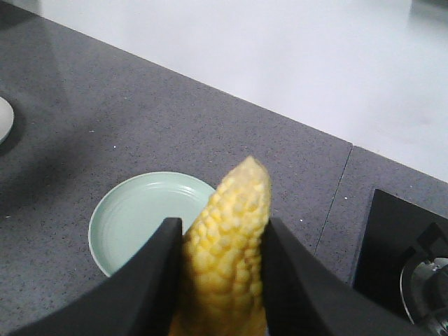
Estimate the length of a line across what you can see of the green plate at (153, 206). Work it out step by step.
Real size ≈ 18.6 cm
Edge pixels: (88, 245), (199, 180)
Apparent size = sqrt((199 - 88)^2 + (245 - 180)^2) = 129 px
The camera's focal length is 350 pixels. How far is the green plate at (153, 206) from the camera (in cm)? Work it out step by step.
Distance = focal length * real size / apparent size = 350 * 18.6 / 129 = 50.5 cm
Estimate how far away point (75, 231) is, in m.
0.489
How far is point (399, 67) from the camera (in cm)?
59.7
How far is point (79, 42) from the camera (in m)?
0.853
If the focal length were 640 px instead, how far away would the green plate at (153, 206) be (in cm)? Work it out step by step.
Distance = focal length * real size / apparent size = 640 * 18.6 / 129 = 92.3 cm
